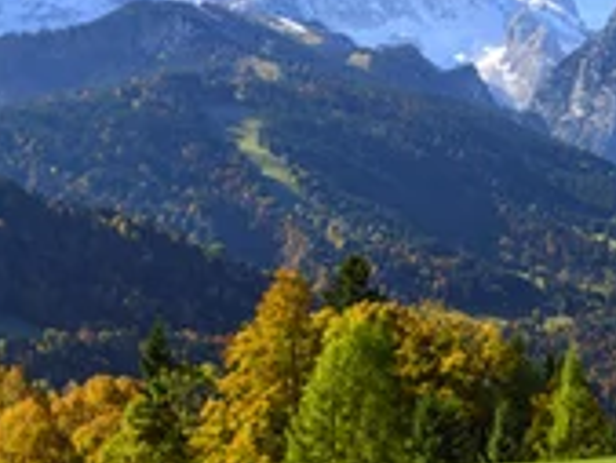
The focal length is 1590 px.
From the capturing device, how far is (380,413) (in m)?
73.4

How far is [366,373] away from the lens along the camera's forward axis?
241 feet

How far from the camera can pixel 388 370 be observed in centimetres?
7451

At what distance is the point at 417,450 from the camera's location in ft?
243

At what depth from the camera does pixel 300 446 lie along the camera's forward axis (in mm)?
74126
